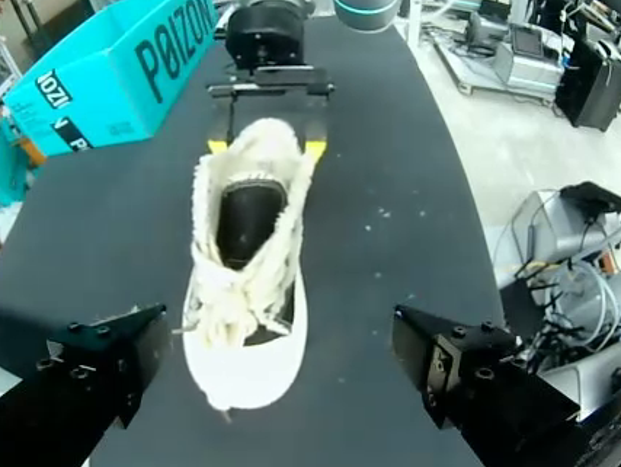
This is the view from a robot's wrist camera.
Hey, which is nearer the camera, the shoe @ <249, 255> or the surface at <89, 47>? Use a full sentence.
The nearer to the camera, of the shoe @ <249, 255> and the surface at <89, 47>, is the shoe @ <249, 255>.
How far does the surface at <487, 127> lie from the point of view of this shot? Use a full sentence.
In this image, the depth of the surface at <487, 127> is roughly 136.8 centimetres.
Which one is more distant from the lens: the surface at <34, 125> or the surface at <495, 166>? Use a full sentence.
In terms of distance to the camera, between the surface at <34, 125> and the surface at <495, 166> the larger belongs to the surface at <495, 166>.
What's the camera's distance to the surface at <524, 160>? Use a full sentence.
The camera is separated from the surface at <524, 160> by 123.9 centimetres.
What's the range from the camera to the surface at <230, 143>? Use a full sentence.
The image puts the surface at <230, 143> at a depth of 29.3 centimetres.
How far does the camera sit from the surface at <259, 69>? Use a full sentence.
The z-distance from the camera to the surface at <259, 69> is 27.0 centimetres.
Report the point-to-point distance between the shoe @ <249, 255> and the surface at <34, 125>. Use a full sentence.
The straight-line distance between the shoe @ <249, 255> and the surface at <34, 125> is 48.3 centimetres.
